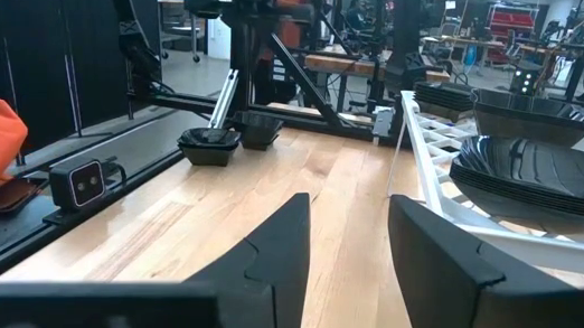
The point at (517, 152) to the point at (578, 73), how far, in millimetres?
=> 4906 millimetres
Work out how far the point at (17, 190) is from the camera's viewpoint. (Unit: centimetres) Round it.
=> 45 centimetres
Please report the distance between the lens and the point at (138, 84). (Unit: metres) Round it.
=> 0.93 metres
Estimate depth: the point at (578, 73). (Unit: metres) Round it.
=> 3.85 metres
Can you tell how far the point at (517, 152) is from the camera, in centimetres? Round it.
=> 21 centimetres
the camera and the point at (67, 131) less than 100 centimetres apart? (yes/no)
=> no
